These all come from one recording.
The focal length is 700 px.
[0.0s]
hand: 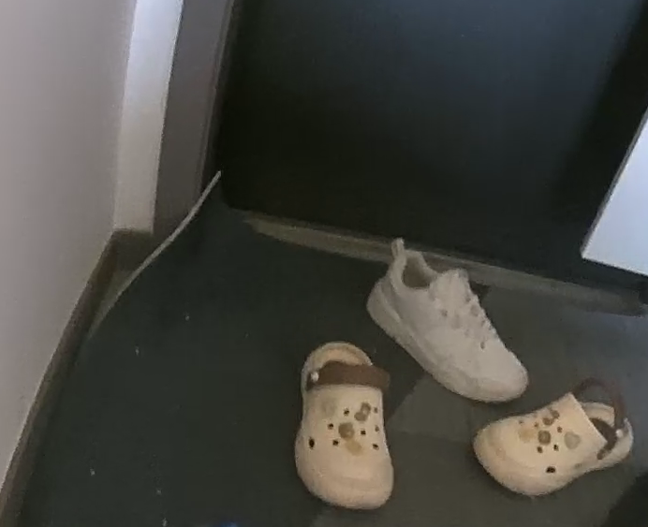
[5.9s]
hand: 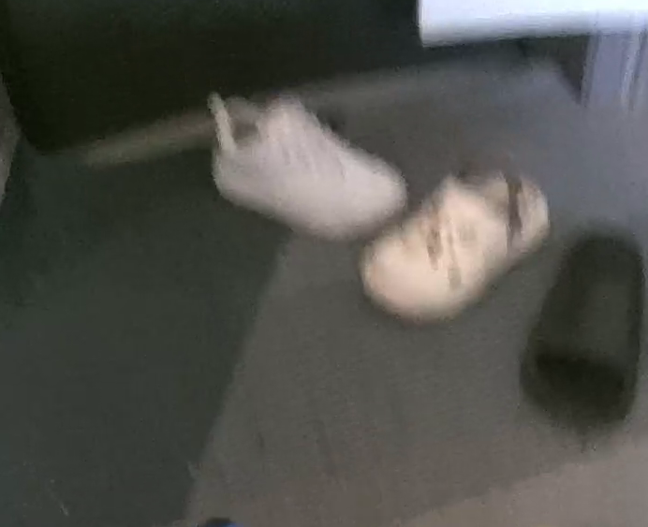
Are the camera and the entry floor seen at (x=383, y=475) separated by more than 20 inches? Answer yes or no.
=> Yes
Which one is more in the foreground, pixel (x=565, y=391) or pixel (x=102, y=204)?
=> Pixel (x=565, y=391)
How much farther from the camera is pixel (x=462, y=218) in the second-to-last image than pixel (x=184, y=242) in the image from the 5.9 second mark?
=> 12.8 inches
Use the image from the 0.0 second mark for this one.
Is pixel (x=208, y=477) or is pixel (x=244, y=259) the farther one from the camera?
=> Pixel (x=244, y=259)
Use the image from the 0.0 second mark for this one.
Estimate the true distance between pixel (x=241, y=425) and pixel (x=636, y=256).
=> 26.3 inches
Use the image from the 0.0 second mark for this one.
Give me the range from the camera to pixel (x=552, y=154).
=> 45.9 inches
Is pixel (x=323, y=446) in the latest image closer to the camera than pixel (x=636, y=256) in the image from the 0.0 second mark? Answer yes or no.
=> Yes
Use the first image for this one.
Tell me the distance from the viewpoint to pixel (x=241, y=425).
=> 33.5 inches
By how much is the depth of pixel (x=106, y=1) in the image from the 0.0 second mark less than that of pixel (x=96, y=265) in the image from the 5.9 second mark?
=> 6.7 inches
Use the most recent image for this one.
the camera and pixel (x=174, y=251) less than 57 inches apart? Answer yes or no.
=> Yes
